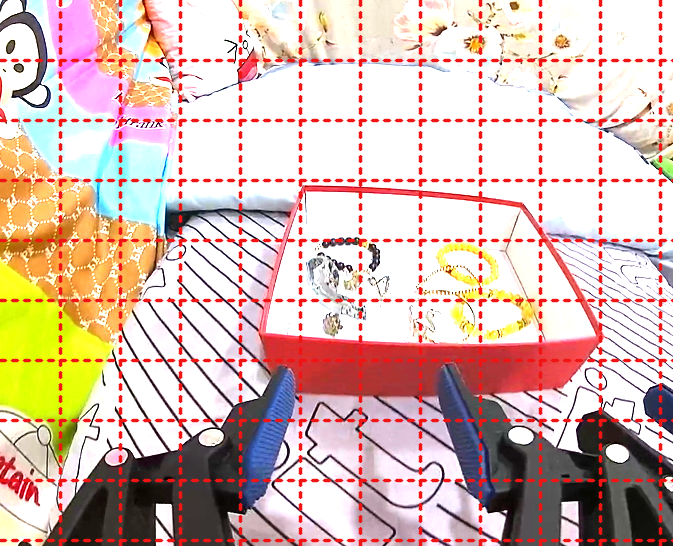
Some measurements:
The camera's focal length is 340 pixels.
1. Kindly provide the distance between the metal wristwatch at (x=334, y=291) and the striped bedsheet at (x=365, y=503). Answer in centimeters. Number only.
17.6
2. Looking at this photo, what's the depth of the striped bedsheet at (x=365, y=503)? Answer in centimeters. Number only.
16.8
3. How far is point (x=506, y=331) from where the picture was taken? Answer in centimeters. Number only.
25.9
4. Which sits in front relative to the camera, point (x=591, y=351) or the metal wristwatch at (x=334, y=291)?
point (x=591, y=351)
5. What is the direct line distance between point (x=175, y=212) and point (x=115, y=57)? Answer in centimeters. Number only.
40.5
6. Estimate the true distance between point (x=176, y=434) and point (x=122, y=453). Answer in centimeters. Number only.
15.1
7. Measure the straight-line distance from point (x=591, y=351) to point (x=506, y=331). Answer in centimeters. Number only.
8.1
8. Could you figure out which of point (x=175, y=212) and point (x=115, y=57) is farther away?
point (x=115, y=57)
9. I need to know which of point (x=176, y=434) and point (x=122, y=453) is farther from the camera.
point (x=176, y=434)
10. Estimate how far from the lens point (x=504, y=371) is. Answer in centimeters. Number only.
19.9
